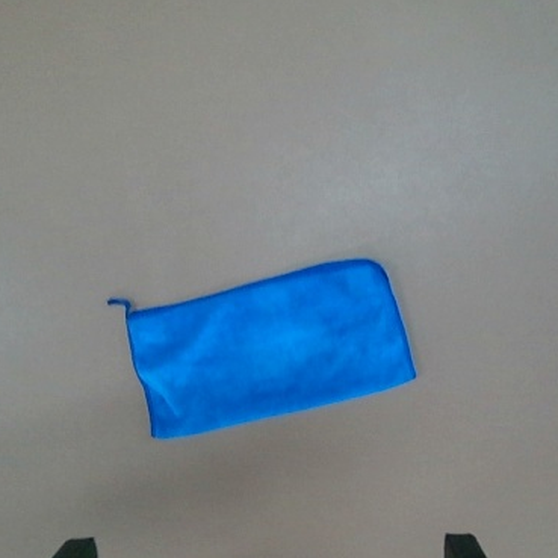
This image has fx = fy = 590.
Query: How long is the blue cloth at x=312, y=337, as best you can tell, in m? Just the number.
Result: 0.293
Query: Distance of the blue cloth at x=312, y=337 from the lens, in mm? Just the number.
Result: 637
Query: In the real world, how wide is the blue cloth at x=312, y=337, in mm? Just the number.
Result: 144
